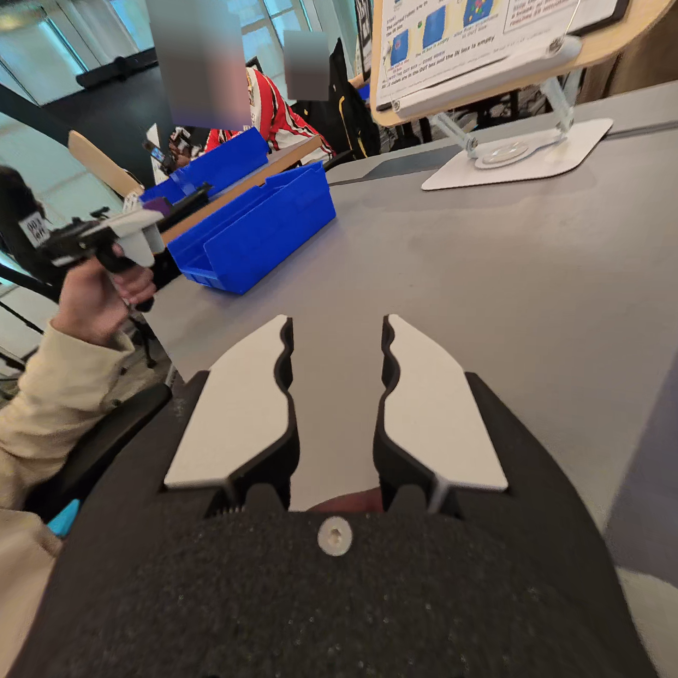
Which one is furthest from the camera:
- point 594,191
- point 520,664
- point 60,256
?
point 60,256

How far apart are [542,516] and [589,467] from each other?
0.130 metres

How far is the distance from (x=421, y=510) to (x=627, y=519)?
142 millimetres

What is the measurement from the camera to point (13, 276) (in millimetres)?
1376

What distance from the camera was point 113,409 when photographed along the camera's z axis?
45.5cm

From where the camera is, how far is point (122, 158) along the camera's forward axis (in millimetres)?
3023

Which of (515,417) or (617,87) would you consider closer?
(515,417)

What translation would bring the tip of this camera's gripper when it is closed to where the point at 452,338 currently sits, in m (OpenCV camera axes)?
(0.097, 0.009, 0.099)

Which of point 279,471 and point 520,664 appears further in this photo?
point 279,471

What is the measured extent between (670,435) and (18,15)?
5.631 meters

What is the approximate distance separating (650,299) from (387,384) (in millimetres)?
219

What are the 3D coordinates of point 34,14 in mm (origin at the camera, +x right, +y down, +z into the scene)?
(-3258, -3473, 3043)

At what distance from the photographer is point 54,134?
39.85 inches

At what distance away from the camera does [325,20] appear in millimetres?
4741

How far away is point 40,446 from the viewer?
1.204 feet

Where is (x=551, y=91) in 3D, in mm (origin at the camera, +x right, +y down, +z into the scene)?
(250, -291, 335)

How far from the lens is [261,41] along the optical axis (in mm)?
4379

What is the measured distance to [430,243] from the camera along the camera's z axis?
367 mm

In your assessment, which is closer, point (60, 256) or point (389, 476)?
point (389, 476)

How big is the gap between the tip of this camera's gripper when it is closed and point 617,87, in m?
1.707

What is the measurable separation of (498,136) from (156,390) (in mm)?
763

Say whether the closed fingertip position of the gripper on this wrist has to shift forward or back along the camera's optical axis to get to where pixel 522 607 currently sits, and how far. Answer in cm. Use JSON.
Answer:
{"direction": "back", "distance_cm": 10.2}

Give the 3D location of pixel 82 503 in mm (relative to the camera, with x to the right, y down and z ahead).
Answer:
(-372, 238, 412)

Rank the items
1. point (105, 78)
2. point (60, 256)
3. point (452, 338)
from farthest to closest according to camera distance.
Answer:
point (105, 78)
point (60, 256)
point (452, 338)

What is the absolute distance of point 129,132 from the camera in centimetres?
300.8

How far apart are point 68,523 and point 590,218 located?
72.0 centimetres

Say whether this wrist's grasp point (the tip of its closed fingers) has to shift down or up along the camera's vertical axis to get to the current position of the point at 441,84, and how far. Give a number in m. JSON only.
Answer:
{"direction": "up", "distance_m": 0.317}
